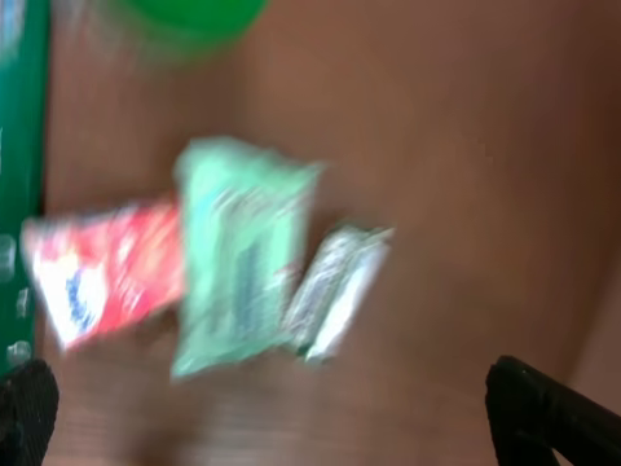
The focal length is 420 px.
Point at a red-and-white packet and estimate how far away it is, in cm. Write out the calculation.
Location: (105, 259)
Endpoints: (99, 215), (116, 329)
Size in pixels = √((116 − 99)² + (329 − 215)²) = 115 px
Actual size ≈ 5.8 cm
Depth = focal length × actual size ÷ size in pixels = 420 × 5.8 ÷ 115 = 21.2 cm
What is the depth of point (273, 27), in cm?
26.0
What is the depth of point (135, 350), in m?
0.245
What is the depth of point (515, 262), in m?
0.492
